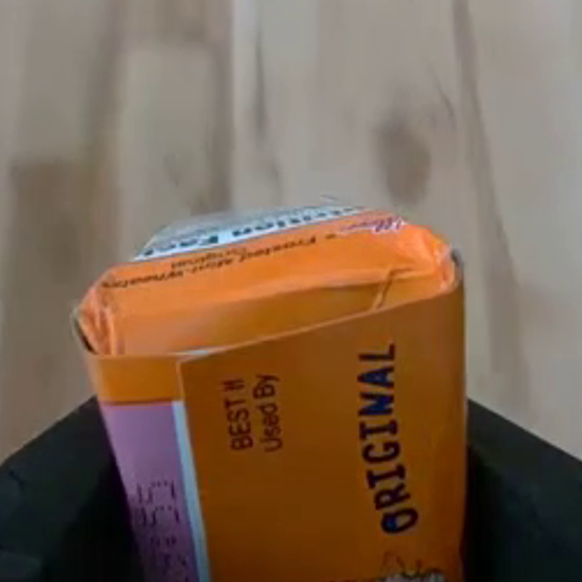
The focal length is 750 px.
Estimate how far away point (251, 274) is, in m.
0.074
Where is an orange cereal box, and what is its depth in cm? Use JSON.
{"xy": [272, 339], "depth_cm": 7.0}
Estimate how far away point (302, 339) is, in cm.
7.1
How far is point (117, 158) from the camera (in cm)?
29.7
